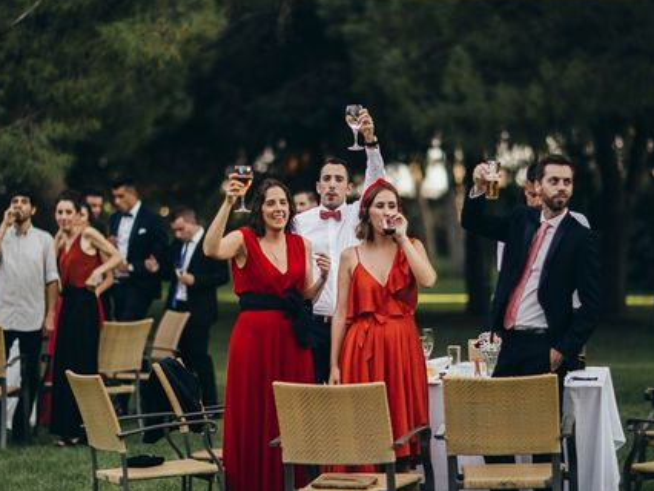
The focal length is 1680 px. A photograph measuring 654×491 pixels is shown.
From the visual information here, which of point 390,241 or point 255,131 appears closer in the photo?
point 390,241

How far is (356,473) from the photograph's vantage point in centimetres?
842

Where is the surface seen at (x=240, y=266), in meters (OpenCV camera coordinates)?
(-0.46, 0.11, 8.93)

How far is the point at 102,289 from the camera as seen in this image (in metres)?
14.1

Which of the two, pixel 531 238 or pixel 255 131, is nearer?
pixel 531 238

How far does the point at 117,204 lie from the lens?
15.5 m

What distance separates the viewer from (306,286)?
8.98 metres

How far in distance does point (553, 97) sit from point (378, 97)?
5.67 meters

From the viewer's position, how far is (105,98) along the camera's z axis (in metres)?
23.0

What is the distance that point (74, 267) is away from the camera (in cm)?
1350

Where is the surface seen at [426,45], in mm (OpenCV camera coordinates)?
(1653, -3345, 28064)

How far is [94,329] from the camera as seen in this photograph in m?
13.7

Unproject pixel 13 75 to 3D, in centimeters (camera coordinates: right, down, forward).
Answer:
(-426, -230, 2272)

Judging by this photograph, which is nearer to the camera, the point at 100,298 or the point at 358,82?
the point at 100,298

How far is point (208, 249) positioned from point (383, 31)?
20321mm

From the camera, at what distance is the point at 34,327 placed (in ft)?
45.0

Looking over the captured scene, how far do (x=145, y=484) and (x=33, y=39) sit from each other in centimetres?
1255

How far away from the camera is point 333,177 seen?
33.4 ft

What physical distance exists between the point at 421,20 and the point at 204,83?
7.83m

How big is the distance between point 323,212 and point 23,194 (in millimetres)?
4030

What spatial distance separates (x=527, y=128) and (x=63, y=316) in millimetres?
13739

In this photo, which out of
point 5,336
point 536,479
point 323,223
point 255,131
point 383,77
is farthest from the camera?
point 255,131

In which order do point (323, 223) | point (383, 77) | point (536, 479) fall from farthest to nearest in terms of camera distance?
point (383, 77) > point (323, 223) > point (536, 479)
